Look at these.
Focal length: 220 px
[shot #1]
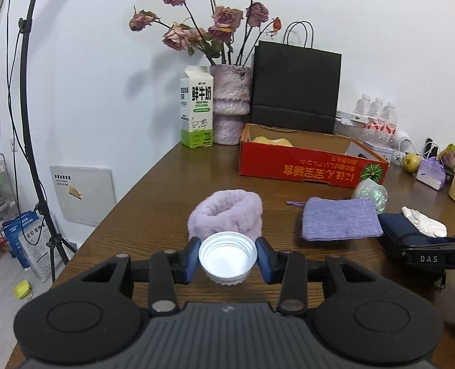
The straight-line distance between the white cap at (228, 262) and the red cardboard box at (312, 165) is 33.9 centimetres.
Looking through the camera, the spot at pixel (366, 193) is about 29.2 centimetres away.
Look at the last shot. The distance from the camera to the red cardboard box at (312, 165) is 40.7 centimetres.
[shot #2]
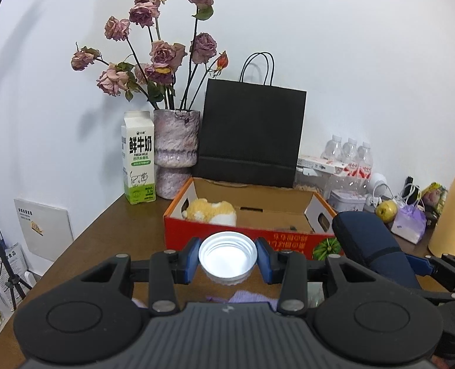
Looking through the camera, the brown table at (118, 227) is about 41.6 centimetres away.
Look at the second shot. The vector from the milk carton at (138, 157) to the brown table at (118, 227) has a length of 18.0 centimetres.
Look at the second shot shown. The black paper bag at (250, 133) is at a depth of 53.2 centimetres.
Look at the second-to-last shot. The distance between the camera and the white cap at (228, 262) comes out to 12.2 centimetres.
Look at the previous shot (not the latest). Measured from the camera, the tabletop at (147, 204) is 32.7 centimetres away.
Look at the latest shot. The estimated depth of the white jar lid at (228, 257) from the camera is 12.6 centimetres.
